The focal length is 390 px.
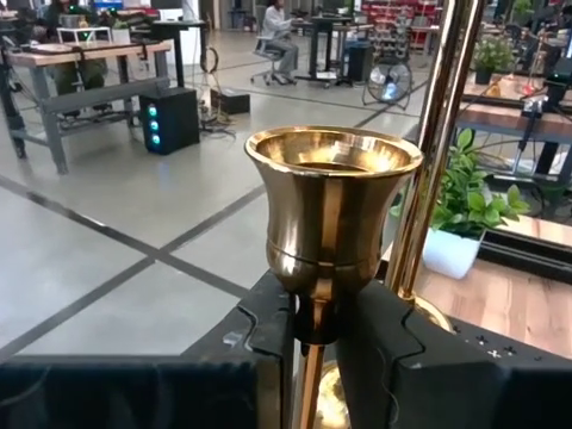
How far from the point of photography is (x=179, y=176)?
271.1cm

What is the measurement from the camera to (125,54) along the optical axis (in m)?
2.825

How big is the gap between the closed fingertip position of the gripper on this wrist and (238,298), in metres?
1.587

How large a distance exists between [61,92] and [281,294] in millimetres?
3215

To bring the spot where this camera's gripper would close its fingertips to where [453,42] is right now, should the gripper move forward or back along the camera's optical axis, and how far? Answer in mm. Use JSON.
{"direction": "forward", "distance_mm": 60}

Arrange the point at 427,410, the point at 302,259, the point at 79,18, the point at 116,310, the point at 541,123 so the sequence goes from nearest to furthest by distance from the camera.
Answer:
the point at 427,410 → the point at 302,259 → the point at 541,123 → the point at 116,310 → the point at 79,18

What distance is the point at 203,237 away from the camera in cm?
204.9

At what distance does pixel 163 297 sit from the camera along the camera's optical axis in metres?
1.636

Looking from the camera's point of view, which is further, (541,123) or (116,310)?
(116,310)

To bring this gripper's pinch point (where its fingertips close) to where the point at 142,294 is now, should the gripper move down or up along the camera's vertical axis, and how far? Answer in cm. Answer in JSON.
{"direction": "down", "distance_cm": 32.8}

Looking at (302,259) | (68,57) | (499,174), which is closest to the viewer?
(302,259)

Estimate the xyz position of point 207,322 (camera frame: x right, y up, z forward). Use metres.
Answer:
(-0.310, -0.428, 1.517)

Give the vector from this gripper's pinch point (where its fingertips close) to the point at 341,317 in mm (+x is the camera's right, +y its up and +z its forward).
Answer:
(5, -3, -23)

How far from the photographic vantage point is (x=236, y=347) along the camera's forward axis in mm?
60

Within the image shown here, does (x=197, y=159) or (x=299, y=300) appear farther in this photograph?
(x=197, y=159)

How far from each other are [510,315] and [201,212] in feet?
6.511

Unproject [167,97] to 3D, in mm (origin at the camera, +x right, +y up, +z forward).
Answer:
(-890, 879, 2876)

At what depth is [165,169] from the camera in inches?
110.48

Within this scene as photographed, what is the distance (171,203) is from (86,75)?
1.330 meters

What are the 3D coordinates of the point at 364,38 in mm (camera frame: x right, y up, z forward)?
(989, 2234, 4941)

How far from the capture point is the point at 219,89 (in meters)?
3.892

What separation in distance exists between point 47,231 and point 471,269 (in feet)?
7.127

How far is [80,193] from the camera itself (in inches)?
95.75

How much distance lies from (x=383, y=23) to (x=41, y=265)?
469.8cm

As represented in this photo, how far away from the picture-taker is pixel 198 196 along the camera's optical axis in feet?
8.083

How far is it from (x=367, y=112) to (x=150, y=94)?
2.123 m

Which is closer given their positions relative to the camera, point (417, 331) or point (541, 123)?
point (417, 331)
